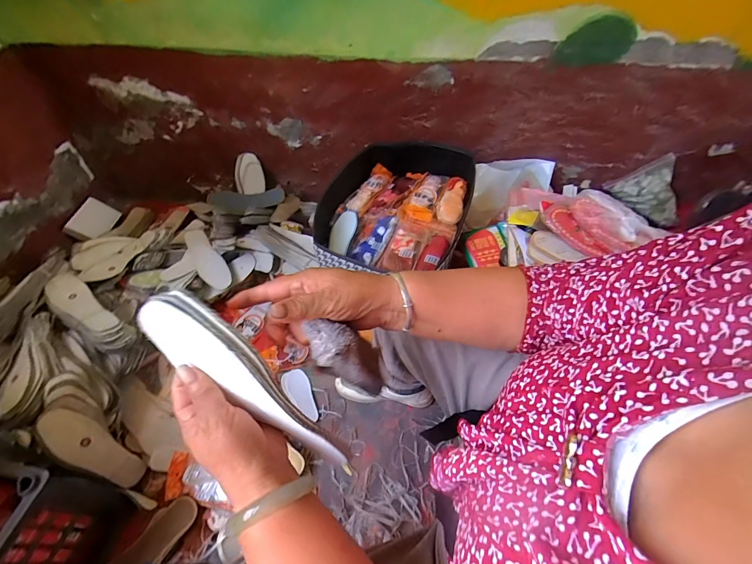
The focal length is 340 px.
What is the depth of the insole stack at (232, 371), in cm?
30.2
